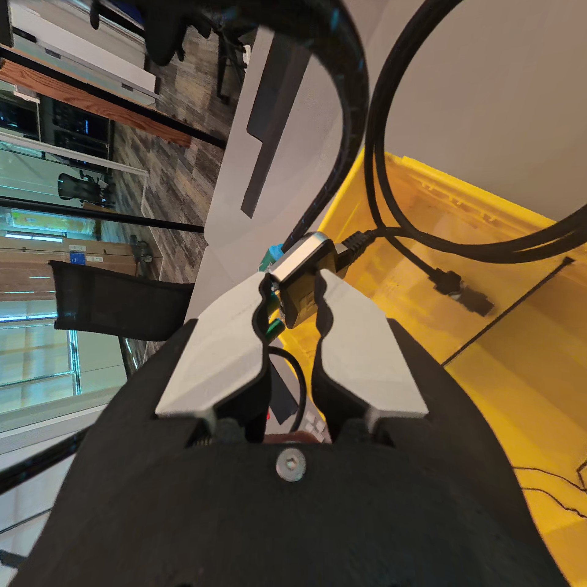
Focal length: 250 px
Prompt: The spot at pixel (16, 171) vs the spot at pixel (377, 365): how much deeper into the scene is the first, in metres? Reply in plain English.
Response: Looks like 4.155 m.

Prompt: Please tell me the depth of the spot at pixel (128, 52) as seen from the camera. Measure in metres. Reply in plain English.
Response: Estimated at 2.943 m.

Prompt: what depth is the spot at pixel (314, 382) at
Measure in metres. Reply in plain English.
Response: The spot at pixel (314, 382) sits about 0.078 m away.

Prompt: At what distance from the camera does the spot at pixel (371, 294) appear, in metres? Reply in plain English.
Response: 0.301 m or so.

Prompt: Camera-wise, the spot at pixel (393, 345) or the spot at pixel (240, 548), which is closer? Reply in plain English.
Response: It's the spot at pixel (240, 548).

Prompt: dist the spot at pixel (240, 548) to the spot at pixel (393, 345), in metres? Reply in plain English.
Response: Around 0.063 m, point to point.

